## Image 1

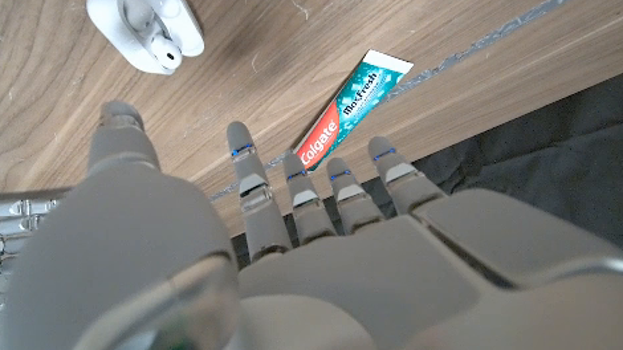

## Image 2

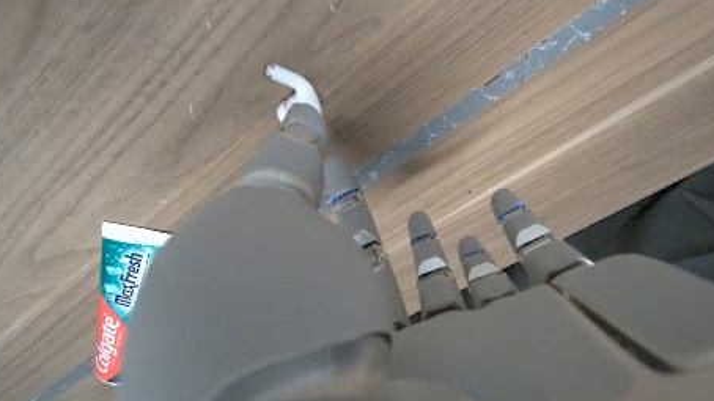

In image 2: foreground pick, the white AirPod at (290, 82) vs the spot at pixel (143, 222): The white AirPod at (290, 82).
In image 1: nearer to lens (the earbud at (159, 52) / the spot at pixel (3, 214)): The earbud at (159, 52).
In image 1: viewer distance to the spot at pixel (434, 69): 0.335 m.
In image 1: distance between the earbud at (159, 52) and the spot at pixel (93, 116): 0.121 m.
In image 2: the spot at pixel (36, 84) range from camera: 0.158 m.
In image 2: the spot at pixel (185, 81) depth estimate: 0.171 m.
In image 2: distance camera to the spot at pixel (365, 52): 0.181 m.
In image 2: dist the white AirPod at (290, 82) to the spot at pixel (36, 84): 0.104 m.
